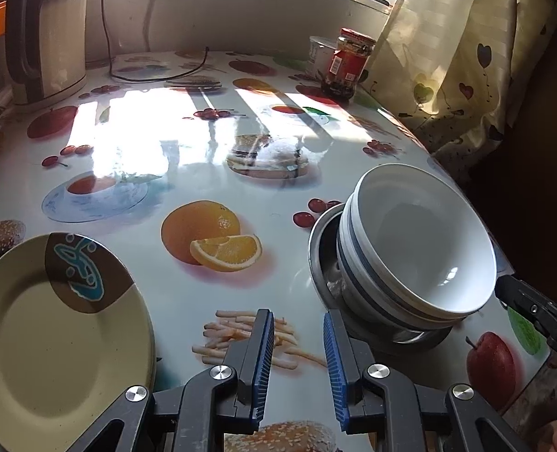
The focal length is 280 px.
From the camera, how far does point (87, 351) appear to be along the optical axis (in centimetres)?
11.7

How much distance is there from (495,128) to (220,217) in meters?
0.690

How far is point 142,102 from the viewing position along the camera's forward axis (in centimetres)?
32.8

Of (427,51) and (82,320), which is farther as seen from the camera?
(427,51)

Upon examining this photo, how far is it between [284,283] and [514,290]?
0.554 feet

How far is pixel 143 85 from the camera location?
36.3 cm

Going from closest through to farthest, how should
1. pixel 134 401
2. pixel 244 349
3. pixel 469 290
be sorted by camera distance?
pixel 134 401 → pixel 244 349 → pixel 469 290

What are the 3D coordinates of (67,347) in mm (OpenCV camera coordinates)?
(-123, 66, 115)

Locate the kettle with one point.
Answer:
[47,32]

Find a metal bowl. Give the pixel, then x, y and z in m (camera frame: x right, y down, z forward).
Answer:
(326,256), at (0.032, 0.020, 0.186)

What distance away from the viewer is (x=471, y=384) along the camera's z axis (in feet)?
0.561

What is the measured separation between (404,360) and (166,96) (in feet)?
1.388

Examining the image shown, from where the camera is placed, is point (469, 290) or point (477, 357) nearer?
point (469, 290)

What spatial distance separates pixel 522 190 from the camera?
0.700 meters

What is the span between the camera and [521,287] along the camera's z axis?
0.131 metres

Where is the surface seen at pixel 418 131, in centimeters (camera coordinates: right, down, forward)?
(33.3, -23.5, 58.9)

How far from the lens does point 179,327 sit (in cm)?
16.4

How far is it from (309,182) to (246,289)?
0.140m

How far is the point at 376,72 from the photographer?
0.582 meters
